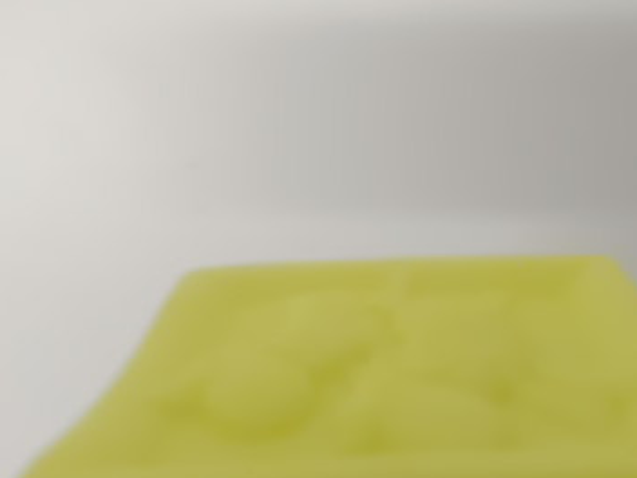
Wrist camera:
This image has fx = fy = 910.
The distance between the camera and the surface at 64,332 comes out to 9.5 inches.
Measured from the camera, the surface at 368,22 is 8.4 inches away.
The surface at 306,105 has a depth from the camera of 8.6 inches.
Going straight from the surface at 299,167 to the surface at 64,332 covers 2.9 inches.
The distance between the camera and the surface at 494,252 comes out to 8.8 inches.
